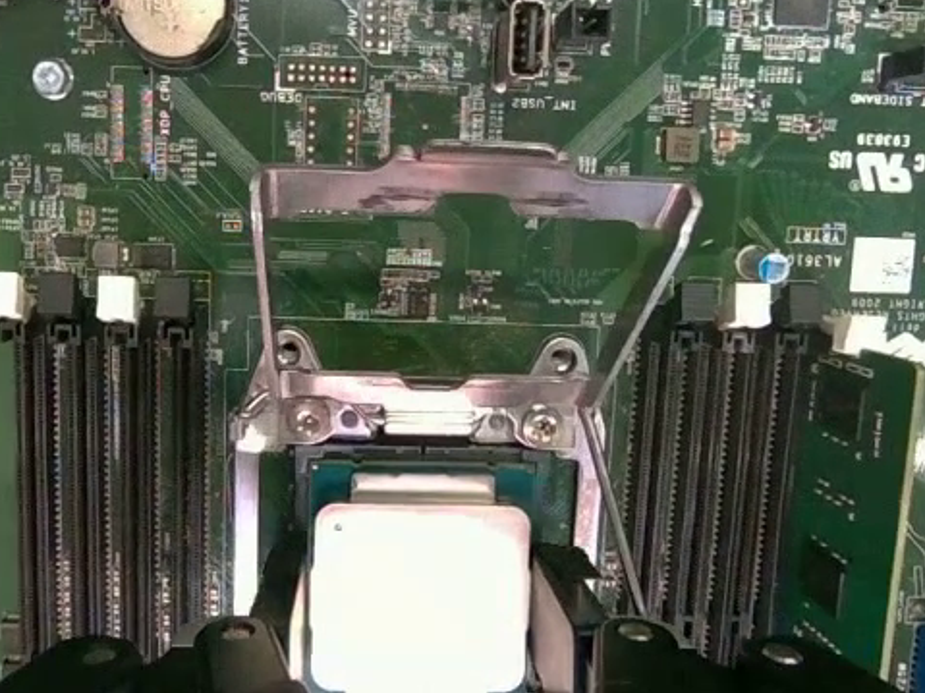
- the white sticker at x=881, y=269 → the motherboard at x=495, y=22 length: 96 mm.
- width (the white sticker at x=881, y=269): 13 mm.
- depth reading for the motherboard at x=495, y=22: 150 mm.
